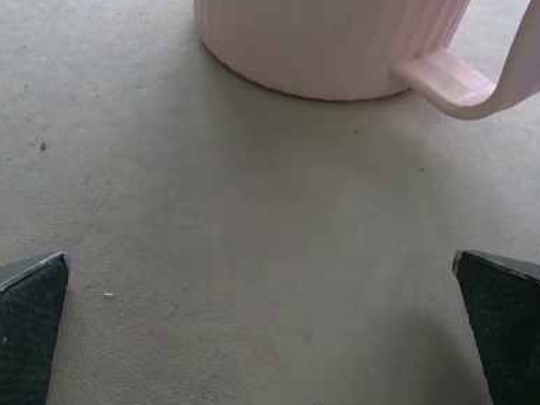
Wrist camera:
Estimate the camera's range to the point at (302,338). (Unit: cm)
10.3 cm
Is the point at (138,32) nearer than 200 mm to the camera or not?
yes
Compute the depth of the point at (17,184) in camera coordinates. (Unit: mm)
119 mm
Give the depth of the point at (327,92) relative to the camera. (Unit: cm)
14.7 cm
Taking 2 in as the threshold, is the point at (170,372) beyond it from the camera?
yes
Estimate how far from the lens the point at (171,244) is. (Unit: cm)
11.3 cm
